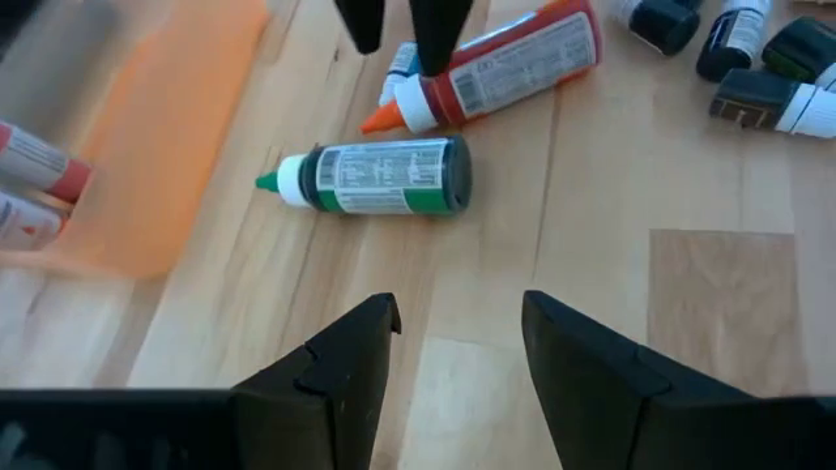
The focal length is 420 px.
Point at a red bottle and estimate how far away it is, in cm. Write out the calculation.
Pixel: (541, 50)
Edge pixels: (362, 125), (597, 25)
Apparent size = √((597 - 362)² + (125 - 25)²) = 255 px
Real size ≈ 12.1 cm
Depth = focal length × real size / apparent size = 420 × 12.1 / 255 = 19.9 cm
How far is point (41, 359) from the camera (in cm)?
27.5
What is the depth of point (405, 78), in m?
0.23
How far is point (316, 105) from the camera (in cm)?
27.1
